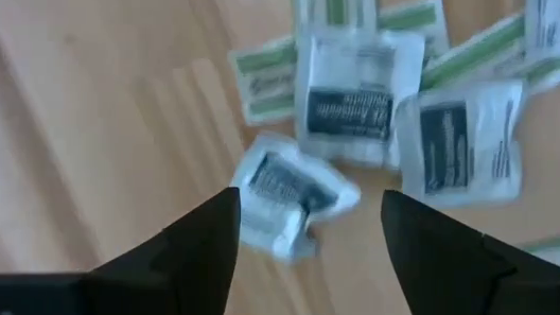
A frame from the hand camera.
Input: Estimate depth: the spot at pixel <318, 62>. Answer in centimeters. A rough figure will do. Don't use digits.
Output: fourteen centimetres
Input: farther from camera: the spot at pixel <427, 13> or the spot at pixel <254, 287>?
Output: the spot at pixel <254, 287>
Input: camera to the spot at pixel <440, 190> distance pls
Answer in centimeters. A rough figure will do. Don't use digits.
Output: fifteen centimetres
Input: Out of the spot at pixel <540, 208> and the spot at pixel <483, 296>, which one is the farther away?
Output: the spot at pixel <540, 208>
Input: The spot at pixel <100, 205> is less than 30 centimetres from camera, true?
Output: yes
